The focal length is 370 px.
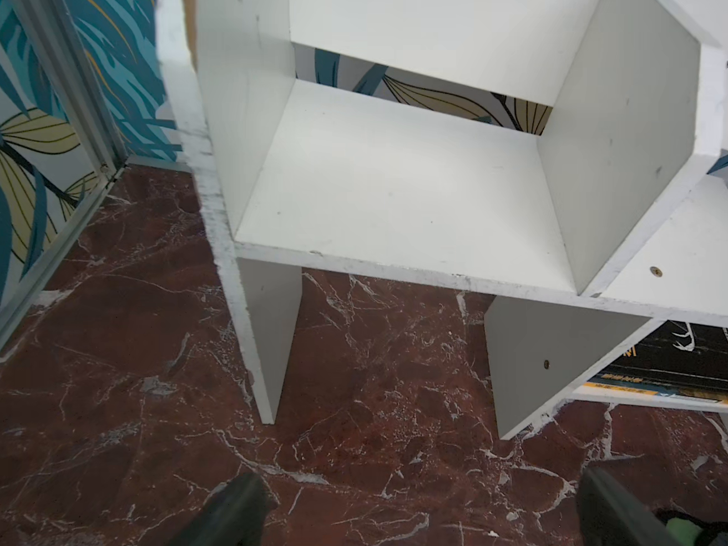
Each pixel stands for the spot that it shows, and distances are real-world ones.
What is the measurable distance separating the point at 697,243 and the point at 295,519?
1.251 ft

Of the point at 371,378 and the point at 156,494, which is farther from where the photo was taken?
the point at 371,378

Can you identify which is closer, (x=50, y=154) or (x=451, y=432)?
(x=451, y=432)

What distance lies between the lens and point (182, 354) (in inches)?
16.38

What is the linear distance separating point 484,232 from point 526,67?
0.376 ft

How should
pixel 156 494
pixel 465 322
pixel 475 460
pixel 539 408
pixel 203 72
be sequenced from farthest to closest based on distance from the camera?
1. pixel 465 322
2. pixel 475 460
3. pixel 156 494
4. pixel 539 408
5. pixel 203 72

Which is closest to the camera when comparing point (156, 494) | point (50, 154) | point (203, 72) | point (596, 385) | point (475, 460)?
point (203, 72)

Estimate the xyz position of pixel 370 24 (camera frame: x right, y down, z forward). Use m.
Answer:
(0.006, -0.141, 0.229)

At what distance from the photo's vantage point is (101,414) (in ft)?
1.236

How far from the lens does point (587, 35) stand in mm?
208

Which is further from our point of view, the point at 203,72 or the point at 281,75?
the point at 281,75

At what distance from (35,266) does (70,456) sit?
0.260 metres

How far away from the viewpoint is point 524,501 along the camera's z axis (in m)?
0.356

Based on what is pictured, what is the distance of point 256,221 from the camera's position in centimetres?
19.3

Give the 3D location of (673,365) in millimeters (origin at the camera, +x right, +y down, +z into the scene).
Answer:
(275, 77, 293)

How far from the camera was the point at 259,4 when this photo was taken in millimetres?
182

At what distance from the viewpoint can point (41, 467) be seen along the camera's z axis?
1.148 ft

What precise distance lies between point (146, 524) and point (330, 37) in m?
0.373

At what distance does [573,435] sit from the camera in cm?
39.8

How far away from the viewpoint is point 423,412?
400 mm

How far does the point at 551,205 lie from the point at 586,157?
41mm

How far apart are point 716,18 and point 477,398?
366mm

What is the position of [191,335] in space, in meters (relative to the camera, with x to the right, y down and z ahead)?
(-0.179, 0.063, 0.429)
